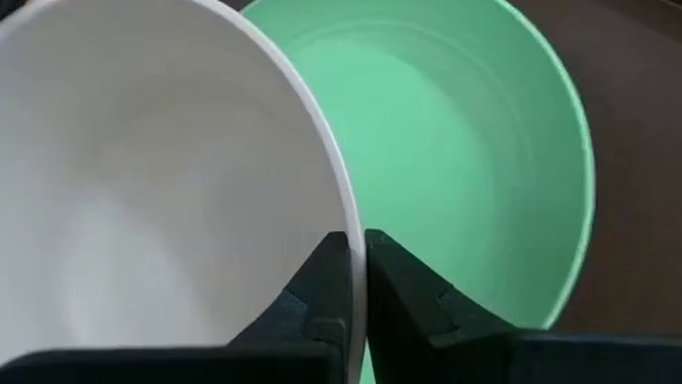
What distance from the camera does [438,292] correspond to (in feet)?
0.241

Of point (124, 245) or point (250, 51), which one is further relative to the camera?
point (124, 245)

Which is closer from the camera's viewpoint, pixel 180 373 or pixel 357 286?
pixel 180 373

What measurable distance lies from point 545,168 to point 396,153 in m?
0.079

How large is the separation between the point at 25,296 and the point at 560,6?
0.287m

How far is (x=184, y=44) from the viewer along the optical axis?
0.446ft

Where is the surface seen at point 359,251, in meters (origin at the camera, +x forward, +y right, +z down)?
(0.091, 0.004, 0.012)

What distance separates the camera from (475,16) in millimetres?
229

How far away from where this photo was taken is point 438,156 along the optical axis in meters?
0.254

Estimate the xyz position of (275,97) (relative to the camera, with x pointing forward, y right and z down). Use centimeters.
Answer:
(13.1, -1.9, -2.8)

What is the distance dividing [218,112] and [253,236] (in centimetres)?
4.6

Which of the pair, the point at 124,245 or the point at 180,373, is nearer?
the point at 180,373

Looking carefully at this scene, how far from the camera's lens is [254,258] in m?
0.165

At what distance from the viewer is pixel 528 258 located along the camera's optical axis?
21.8 cm

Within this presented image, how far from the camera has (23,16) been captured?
132 mm

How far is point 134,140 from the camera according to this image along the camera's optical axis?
0.173m

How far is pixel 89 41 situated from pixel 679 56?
0.256 meters

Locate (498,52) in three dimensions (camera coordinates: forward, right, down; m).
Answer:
(0.228, 0.078, -0.069)

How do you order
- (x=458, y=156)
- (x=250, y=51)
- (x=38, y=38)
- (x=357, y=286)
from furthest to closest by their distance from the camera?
(x=458, y=156) → (x=38, y=38) → (x=250, y=51) → (x=357, y=286)

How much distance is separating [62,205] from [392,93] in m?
0.181

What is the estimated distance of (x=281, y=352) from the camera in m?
0.035

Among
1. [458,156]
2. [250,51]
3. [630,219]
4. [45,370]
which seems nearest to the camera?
[45,370]

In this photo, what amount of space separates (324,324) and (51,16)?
133mm
